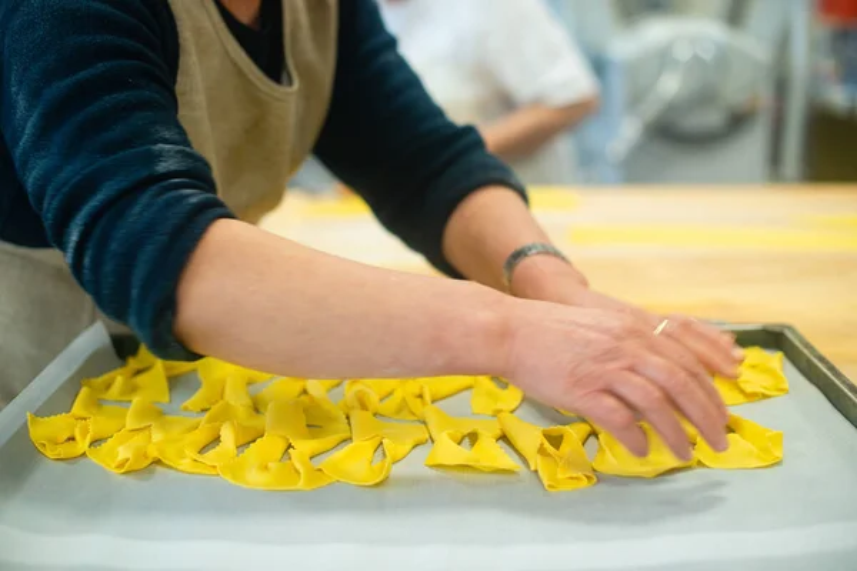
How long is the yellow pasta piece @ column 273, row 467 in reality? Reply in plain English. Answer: Probably 7.5 cm.
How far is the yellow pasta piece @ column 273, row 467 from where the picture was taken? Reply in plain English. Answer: It's about 92.3 cm away.
